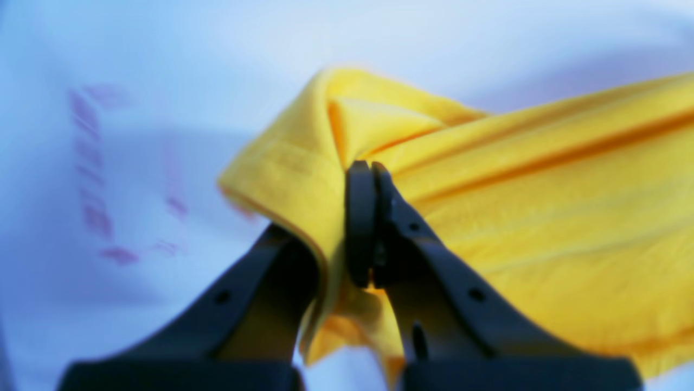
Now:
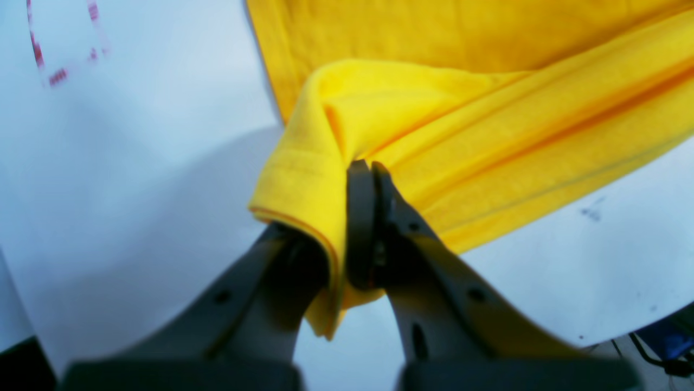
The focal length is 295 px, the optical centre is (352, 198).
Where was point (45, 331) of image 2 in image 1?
out of view
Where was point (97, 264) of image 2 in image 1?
out of view
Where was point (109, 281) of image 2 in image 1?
out of view
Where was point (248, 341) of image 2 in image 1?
on the gripper
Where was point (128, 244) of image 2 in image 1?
out of view
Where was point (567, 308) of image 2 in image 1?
out of view
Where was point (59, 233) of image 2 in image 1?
out of view
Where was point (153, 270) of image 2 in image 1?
out of view
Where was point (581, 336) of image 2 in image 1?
out of view
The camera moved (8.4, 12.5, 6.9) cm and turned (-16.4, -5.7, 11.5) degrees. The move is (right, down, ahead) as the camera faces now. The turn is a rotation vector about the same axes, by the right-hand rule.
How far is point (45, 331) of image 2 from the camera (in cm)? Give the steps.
Match in image 1: out of view, so can't triangulate
Estimated depth ≈ 28.7 cm
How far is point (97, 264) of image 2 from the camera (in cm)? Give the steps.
Match in image 1: out of view, so can't triangulate
Estimated depth ≈ 27.2 cm
